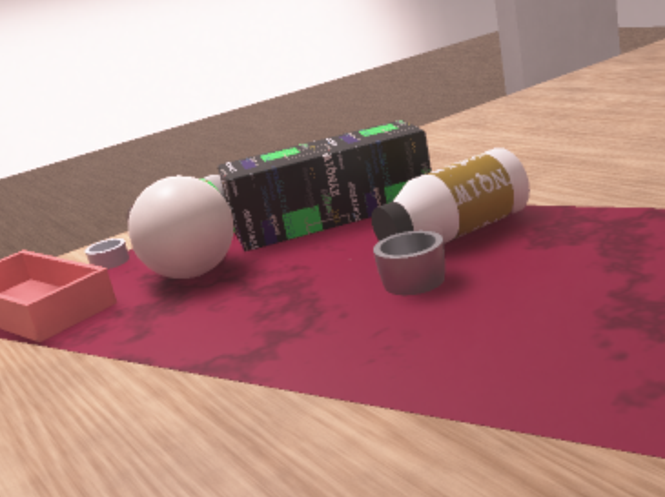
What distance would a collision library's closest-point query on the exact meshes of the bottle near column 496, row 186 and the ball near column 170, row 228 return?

About 4.0 inches

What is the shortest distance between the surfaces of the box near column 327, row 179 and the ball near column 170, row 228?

About 0.3 inches

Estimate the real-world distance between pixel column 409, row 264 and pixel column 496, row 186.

About 4.2 inches

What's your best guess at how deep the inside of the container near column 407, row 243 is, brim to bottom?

About 0.9 inches

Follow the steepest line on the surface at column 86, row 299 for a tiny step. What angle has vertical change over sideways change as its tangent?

About 90 degrees

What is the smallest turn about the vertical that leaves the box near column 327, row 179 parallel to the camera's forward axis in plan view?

About 79 degrees

